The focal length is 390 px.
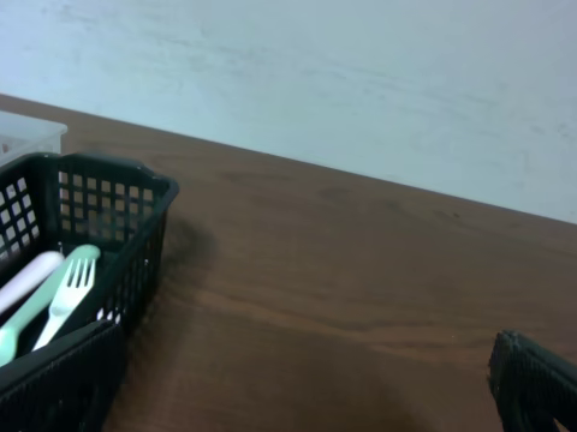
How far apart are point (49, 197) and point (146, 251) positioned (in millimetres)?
113

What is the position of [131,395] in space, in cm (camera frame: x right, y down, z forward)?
(-10.0, 11.5, 25.3)

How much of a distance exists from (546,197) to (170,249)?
1.826 ft

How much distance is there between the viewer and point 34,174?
316 mm

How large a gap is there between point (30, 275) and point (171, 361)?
0.133 meters

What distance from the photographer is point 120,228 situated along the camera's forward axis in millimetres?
350

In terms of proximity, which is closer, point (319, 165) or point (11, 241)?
point (11, 241)

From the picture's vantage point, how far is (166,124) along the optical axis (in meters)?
0.615

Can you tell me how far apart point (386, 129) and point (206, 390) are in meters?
0.436

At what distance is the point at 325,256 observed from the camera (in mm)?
415

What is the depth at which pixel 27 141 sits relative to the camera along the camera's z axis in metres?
0.364

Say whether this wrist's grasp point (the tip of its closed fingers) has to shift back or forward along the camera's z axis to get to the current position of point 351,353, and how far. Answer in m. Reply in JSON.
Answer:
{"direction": "forward", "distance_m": 0.214}

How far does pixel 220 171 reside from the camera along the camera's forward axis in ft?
1.773

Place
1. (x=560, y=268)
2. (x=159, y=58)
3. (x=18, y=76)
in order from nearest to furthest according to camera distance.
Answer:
(x=560, y=268)
(x=159, y=58)
(x=18, y=76)

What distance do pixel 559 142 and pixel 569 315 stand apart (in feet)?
0.893

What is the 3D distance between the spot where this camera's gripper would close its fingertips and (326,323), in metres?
0.247

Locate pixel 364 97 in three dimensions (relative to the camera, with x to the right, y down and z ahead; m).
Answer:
(0.108, -0.167, 0.546)

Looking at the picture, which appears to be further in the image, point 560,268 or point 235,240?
point 560,268

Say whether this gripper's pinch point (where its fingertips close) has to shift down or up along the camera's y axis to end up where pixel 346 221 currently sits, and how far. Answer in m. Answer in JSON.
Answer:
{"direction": "up", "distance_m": 0.028}

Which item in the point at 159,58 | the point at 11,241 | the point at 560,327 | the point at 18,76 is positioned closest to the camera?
the point at 11,241

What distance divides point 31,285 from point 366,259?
0.304 meters

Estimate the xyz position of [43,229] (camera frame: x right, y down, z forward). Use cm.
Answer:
(-21.1, 1.2, 34.4)

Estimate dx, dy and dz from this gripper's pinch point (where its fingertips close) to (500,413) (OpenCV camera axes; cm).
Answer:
(4.6, 1.2, -0.5)

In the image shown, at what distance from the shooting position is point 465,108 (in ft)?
1.751

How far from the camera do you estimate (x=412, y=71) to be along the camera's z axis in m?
0.518

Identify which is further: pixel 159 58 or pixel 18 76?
pixel 18 76

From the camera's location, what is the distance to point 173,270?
0.359 m
